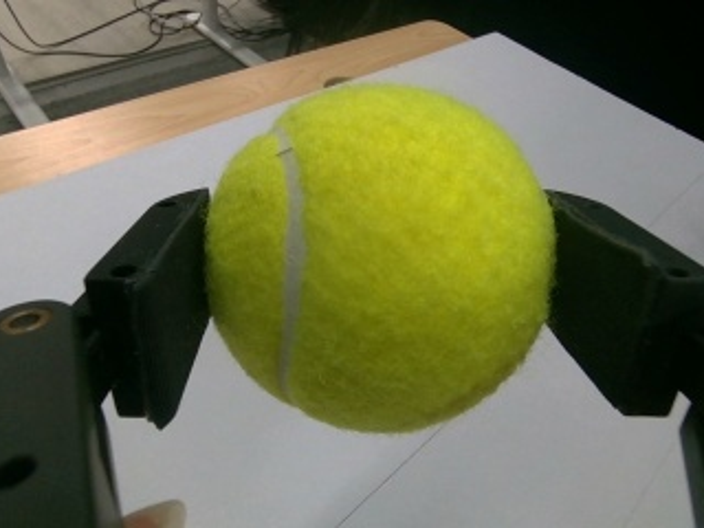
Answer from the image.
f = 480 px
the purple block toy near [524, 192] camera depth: not in frame
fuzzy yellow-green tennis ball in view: yes
